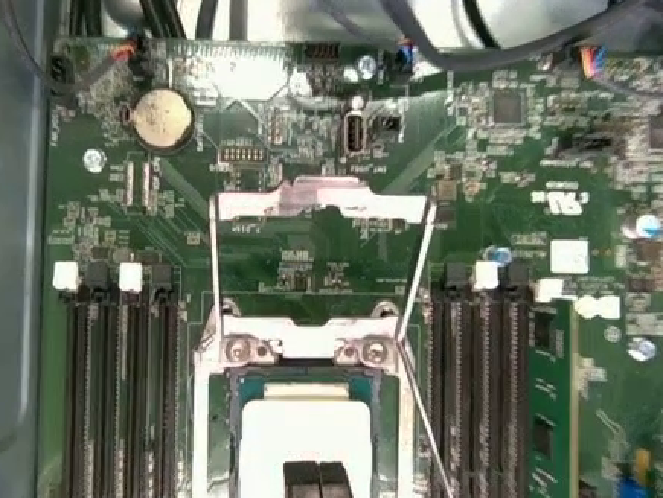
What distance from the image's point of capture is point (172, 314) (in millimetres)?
203

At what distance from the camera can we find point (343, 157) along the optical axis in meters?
0.213

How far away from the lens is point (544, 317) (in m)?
0.203

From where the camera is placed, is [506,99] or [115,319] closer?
[115,319]

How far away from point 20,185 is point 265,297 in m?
0.089

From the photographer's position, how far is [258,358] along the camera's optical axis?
0.671ft

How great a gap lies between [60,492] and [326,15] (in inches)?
7.67

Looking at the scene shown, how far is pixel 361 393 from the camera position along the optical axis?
0.207 meters

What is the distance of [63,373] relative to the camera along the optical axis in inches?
7.85

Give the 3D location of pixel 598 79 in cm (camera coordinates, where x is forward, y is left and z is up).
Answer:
(20.9, -8.9, 5.7)

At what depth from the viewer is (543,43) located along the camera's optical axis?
215mm

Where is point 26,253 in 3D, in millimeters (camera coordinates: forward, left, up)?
(192, 101, -2)

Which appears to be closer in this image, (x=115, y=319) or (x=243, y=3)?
(x=115, y=319)

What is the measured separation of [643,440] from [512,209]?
0.311 ft

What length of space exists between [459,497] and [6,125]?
19.2 centimetres

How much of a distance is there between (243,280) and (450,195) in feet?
0.257

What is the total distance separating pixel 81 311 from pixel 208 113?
0.080 metres

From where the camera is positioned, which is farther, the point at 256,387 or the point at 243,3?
the point at 243,3

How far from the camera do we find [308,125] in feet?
0.699

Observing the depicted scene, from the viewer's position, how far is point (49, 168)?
0.201 m

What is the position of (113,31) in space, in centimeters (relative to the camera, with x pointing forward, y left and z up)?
(22.1, 8.3, 8.3)
